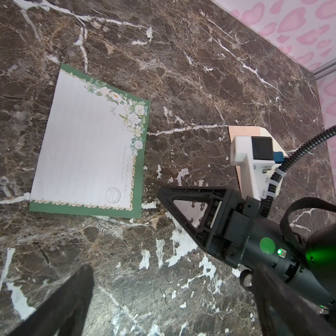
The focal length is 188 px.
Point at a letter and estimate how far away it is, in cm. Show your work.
Pixel: (85, 151)
Edge pixels: (84, 215), (96, 80)
Span in pixels = √((96 − 84)² + (215 − 80)²) = 136 px
Real span ≈ 16.8 cm
Depth = focal length × real span / span in pixels = 188 × 16.8 / 136 = 23.2 cm
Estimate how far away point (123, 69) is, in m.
0.286
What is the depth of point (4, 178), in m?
0.193
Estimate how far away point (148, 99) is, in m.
0.300
